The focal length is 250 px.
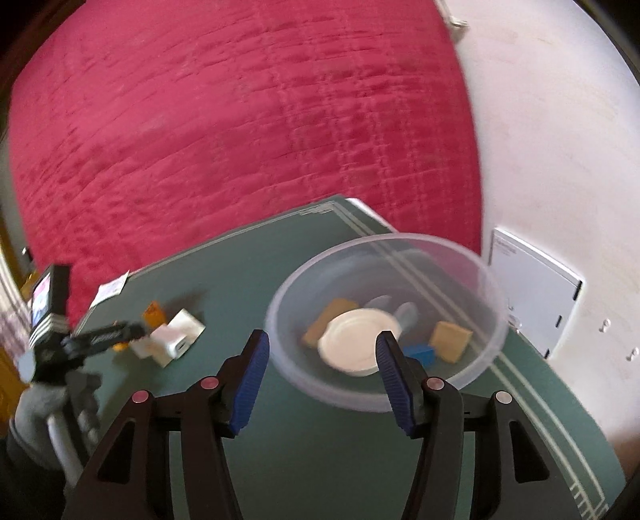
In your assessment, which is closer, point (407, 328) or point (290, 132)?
point (407, 328)

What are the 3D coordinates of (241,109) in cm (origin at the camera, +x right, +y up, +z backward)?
(-19.1, 38.9, -48.2)

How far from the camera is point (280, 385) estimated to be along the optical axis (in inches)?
7.84

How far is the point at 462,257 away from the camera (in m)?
0.241

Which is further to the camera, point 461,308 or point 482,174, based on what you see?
point 482,174

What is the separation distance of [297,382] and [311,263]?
0.160 meters

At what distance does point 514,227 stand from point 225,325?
2.814 ft

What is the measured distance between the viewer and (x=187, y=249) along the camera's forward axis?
1.913 feet

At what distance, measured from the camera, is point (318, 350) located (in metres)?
0.215

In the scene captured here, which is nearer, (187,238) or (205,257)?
(205,257)

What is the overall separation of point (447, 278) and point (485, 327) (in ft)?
0.274

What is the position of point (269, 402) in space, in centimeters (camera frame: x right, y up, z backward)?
(-4.3, -11.1, -18.5)

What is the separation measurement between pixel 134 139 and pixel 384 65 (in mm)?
693

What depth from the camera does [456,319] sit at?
0.680ft

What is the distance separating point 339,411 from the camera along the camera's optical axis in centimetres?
16.6

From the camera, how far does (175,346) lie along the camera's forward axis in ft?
0.775

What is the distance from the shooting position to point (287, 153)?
0.558 m
